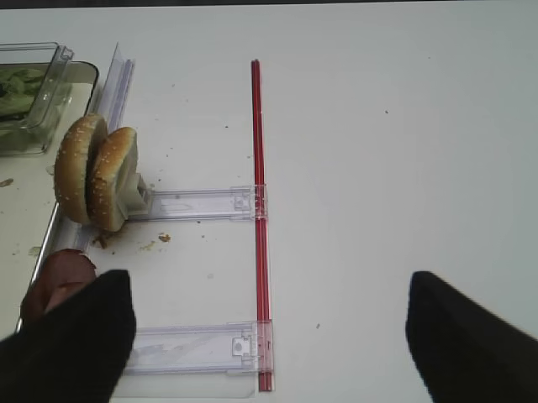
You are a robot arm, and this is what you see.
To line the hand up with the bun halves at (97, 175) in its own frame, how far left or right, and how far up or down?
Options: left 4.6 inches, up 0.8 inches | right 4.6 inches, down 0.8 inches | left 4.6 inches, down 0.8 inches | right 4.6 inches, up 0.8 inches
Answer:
left 4.6 inches, down 0.8 inches
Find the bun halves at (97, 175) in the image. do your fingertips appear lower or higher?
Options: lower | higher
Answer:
lower
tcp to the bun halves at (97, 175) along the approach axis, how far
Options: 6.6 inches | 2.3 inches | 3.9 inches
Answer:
6.6 inches
